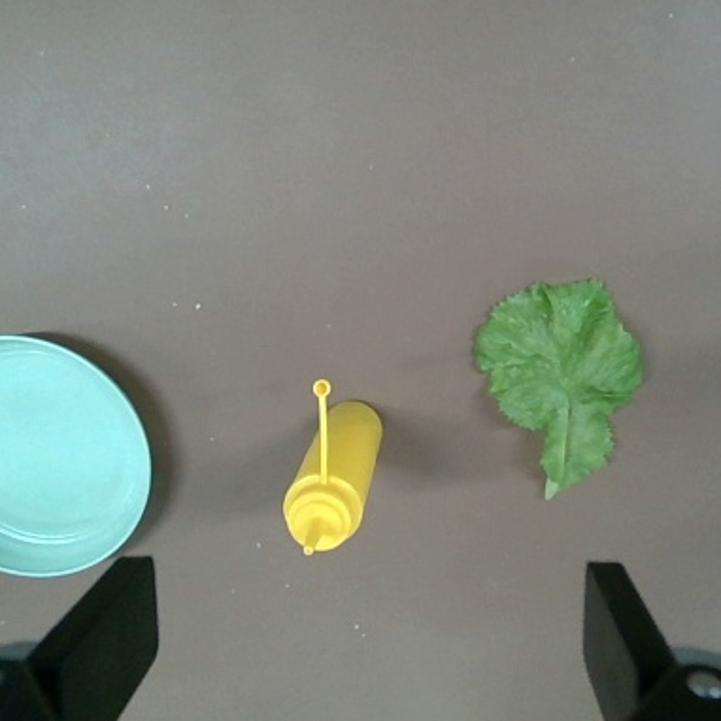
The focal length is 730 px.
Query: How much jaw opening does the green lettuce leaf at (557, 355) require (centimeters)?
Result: ~11.2 cm
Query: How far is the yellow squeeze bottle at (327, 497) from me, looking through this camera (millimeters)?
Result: ~288 mm
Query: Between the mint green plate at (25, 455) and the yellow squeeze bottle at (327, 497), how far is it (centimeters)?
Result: ~40.6 cm
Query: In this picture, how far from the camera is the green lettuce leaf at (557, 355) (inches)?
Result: ~21.4 in
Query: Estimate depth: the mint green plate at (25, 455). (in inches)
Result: ~22.8 in
